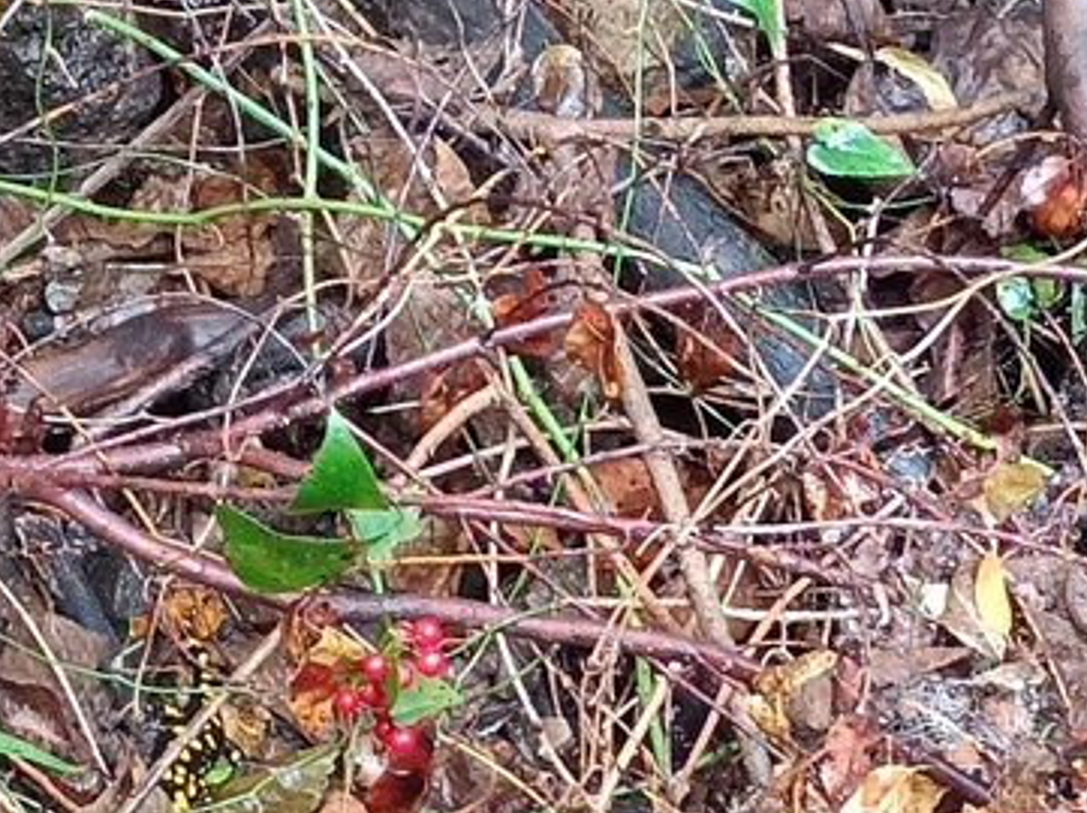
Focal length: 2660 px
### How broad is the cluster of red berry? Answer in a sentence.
I'd put it at 2.3 cm.

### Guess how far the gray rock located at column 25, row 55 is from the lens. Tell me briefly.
Close to 70.1 cm.

